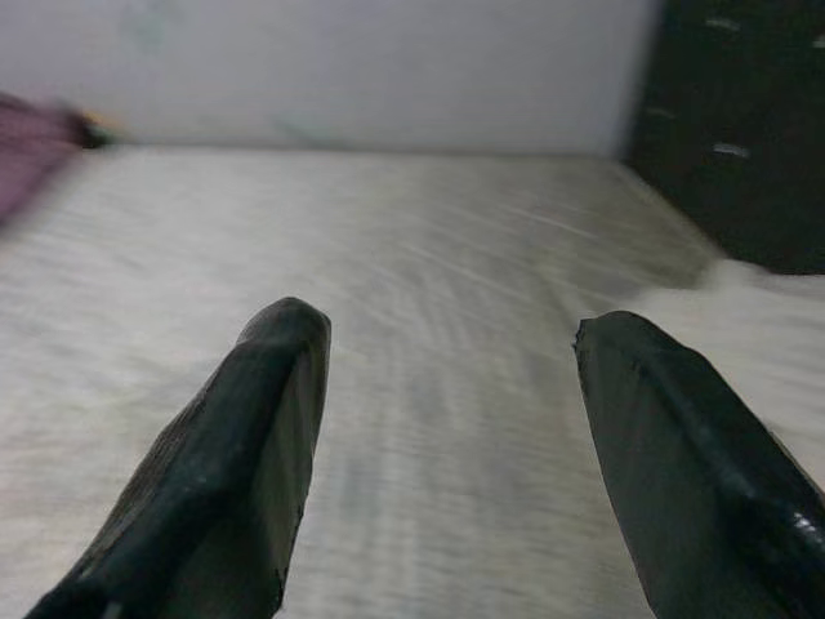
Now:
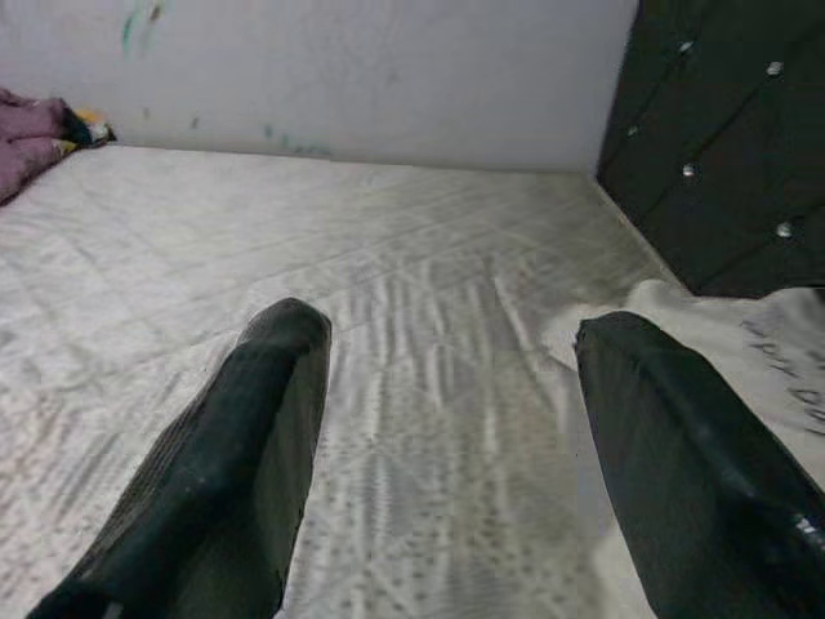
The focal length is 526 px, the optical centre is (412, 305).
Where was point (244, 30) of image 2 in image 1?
[254, 20]
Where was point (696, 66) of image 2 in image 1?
[732, 42]
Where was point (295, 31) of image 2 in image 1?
[307, 20]
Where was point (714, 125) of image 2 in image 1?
[757, 101]
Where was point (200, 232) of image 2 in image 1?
[232, 232]
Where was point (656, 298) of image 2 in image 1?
[739, 277]
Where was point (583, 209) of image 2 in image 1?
[610, 192]
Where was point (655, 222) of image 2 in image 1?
[689, 201]
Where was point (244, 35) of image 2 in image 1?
[254, 26]
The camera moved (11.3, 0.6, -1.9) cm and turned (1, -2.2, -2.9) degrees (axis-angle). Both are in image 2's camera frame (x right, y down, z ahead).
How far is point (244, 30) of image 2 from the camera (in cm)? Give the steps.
Same point in image 1: (254, 20)
Lens distortion: small
Corrected for the turn = (254, 20) rotated by (-1, 2.2, 2.9) degrees = (291, 28)
Parallax in x = 291 - 244 = 47 px
Pixels from centre = 291 - 412 = -121 px
Depth = (focal length * move right - pixels from centre * move ahead) / parallax = (526 * 11.3 - (-121) * (-1.9)) / 47 = (5943.8 - 229.9) / 47 = 5713.9 / 47 = 121.6 cm
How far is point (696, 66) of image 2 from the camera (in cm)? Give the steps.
Same point in image 1: (732, 42)
Lens distortion: small
Corrected for the turn = (732, 42) rotated by (-1, 2.2, 2.9) degrees = (771, 64)
Parallax in x = 771 - 696 = 75 px
Pixels from centre = 771 - 412 = 359 px
Depth = (focal length * move right - pixels from centre * move ahead) / parallax = (526 * 11.3 - 359 * (-1.9)) / 75 = (5943.8 - (-682.1)) / 75 = 6625.9 / 75 = 88.3 cm
